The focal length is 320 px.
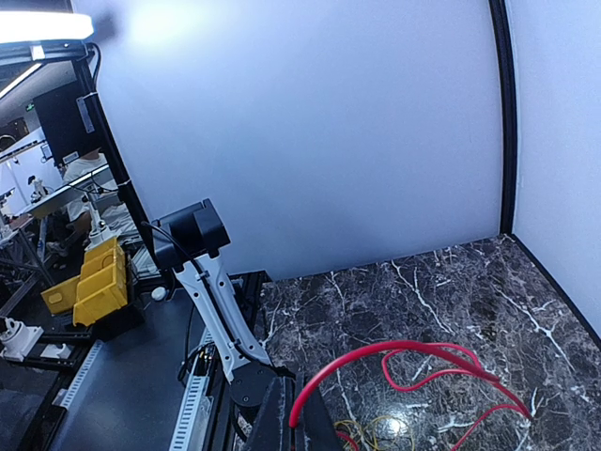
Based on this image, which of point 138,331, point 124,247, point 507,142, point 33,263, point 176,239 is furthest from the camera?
point 33,263

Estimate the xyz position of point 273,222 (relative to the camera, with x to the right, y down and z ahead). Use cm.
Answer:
(-4.6, -1.1, 83.9)

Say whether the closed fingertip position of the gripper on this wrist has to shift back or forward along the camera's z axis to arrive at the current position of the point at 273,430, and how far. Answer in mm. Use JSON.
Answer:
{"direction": "back", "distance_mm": 30}

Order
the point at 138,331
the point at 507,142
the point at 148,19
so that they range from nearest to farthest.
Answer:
1. the point at 148,19
2. the point at 507,142
3. the point at 138,331

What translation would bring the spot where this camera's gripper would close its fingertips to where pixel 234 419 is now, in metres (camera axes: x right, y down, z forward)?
(-0.092, 0.257, 0.353)

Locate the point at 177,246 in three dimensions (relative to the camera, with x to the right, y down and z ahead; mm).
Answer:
(-137, 24, 371)

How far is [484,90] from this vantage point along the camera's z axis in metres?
0.64

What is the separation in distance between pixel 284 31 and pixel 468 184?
1.952ft

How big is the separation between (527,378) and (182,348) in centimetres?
73.0

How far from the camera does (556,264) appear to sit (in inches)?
22.52

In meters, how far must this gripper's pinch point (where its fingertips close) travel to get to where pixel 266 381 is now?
0.26

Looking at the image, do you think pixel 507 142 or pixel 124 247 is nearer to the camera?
pixel 507 142

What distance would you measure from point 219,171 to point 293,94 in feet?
0.86

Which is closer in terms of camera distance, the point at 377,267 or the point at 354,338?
the point at 354,338

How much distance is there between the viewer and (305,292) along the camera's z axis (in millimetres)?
788

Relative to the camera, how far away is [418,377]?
49.9 cm

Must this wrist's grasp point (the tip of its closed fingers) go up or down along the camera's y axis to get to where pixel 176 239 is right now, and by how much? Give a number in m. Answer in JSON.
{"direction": "up", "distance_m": 0.035}

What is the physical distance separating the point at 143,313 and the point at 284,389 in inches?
35.51

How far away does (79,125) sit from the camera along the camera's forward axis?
783 mm

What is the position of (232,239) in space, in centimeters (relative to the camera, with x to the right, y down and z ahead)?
(-16.2, 3.5, 87.4)

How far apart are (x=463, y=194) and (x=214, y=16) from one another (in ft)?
2.47

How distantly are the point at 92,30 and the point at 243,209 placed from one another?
1.946 feet

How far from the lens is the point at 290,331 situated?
685 millimetres

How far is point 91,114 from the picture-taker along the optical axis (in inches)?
26.96

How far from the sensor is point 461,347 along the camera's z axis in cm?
51.2

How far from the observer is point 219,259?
39.2 cm

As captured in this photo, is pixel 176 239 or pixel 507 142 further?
pixel 507 142
